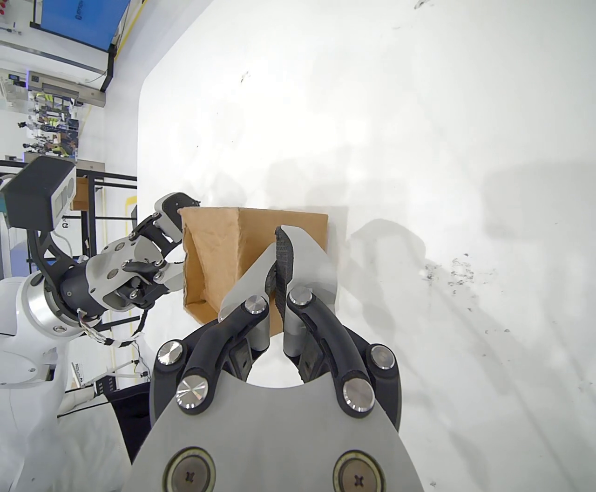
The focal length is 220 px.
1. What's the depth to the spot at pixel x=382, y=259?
149 mm.
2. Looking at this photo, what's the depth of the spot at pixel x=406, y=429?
143 mm.
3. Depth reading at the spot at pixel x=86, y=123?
3505 mm.
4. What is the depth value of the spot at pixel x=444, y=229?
123 mm.
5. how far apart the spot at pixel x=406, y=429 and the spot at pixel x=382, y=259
113 mm.
